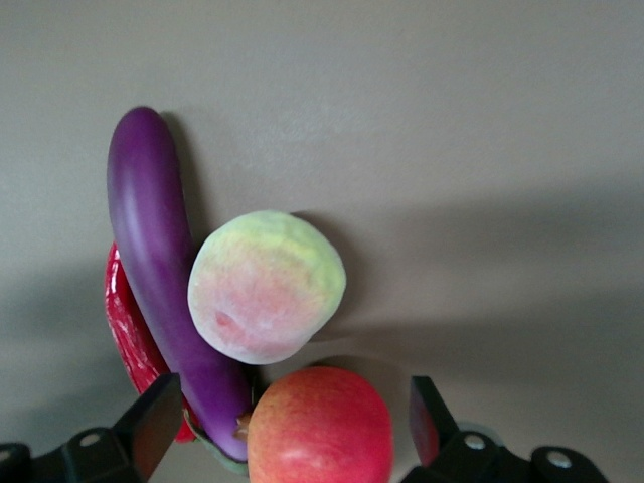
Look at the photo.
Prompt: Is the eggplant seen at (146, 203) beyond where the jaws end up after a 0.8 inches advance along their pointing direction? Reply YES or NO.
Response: YES

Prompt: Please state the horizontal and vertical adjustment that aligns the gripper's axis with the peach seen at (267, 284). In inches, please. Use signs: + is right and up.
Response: -0.5, 1.6

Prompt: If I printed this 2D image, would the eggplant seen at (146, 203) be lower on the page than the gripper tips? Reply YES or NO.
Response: NO

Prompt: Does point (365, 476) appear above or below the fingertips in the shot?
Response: below

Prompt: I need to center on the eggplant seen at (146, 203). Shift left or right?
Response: left

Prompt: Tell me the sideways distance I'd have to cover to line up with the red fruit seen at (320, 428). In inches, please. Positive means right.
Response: 0.4

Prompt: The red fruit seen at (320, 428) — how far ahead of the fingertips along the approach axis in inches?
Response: 0.4

